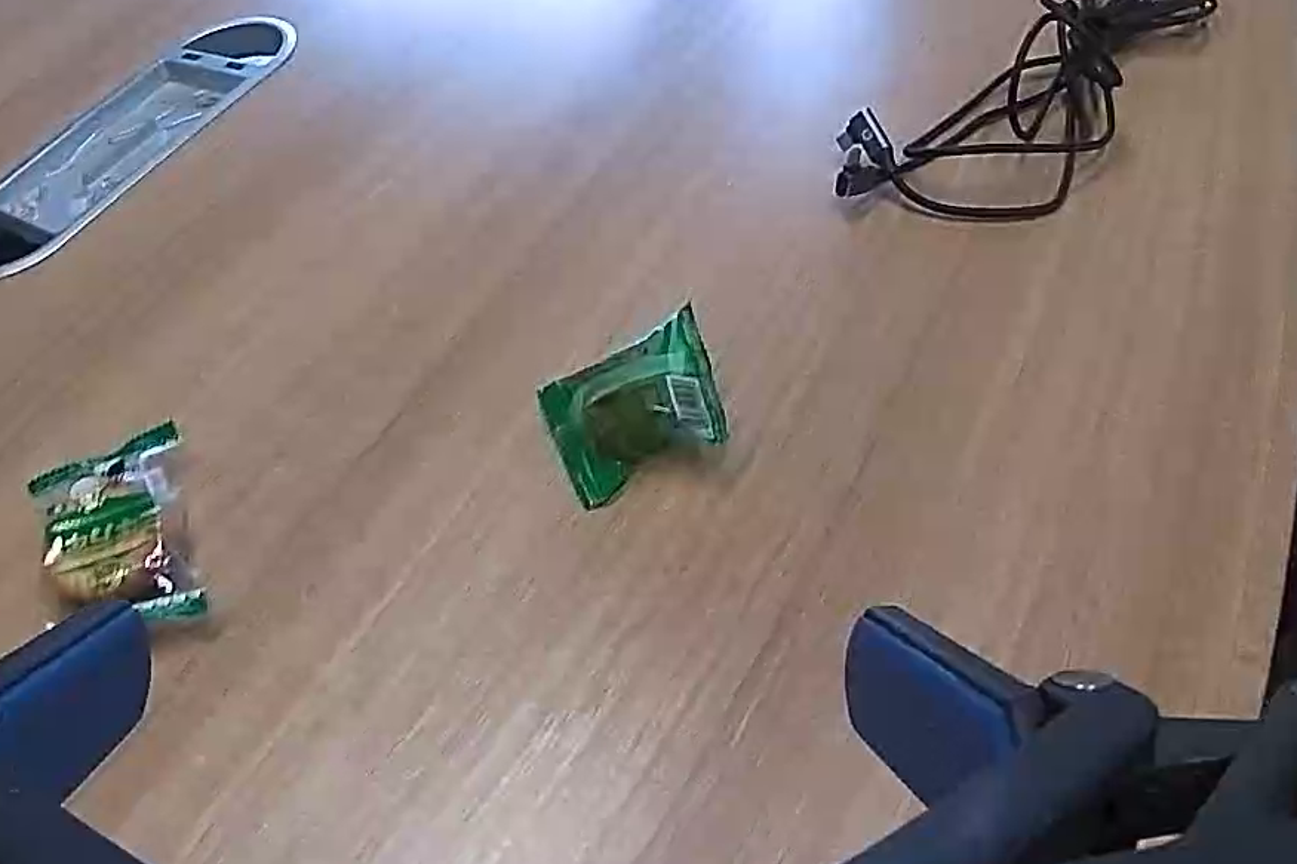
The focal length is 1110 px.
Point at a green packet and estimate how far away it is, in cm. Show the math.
Location: (649, 393)
Endpoints: (557, 450), (712, 369)
Size in pixels = sqrt((712 - 557)^2 + (450 - 369)^2) = 175 px
Actual size: about 6.0 cm
Depth = focal length * actual size / size in pixels = 1110 * 6.0 / 175 = 38.1 cm
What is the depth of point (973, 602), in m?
0.32
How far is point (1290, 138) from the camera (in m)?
0.45
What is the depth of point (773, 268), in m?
0.43
